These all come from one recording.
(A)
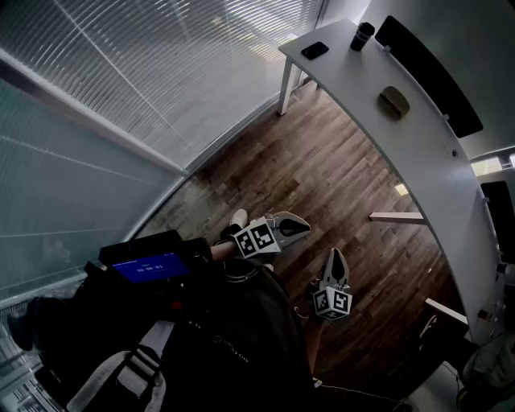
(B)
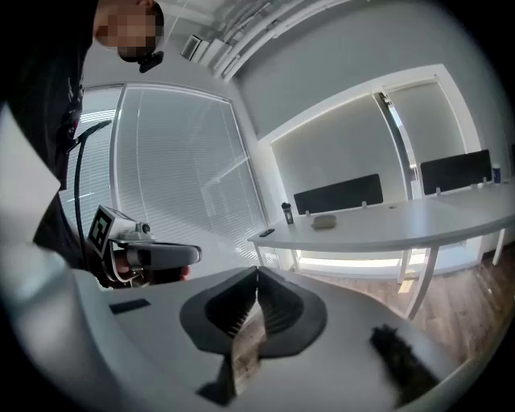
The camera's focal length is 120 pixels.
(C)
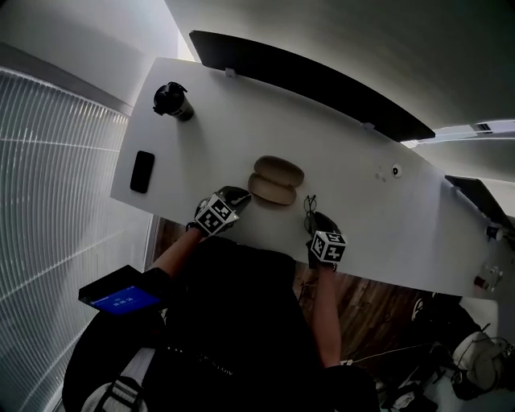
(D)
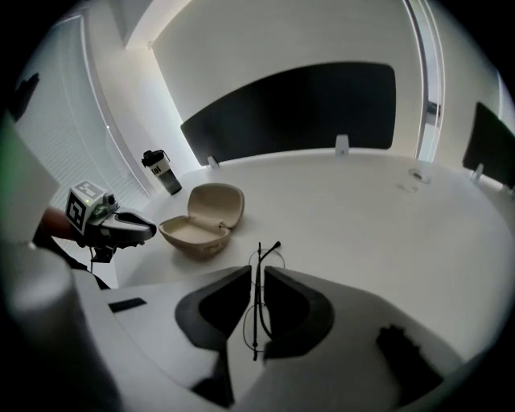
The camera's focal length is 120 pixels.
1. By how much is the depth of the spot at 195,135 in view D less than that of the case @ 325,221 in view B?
29.1cm
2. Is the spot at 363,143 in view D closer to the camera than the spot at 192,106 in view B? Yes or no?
Yes
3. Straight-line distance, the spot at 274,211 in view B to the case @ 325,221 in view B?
72.6cm
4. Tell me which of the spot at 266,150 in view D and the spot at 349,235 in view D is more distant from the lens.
The spot at 266,150 in view D
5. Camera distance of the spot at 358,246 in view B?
47.1cm
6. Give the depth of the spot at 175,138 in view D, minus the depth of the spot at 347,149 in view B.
-33.2cm
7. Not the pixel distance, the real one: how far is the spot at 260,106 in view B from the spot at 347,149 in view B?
119.8cm
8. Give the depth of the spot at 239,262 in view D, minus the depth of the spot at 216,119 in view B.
-96.0cm
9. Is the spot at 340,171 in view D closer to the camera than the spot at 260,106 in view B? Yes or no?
Yes
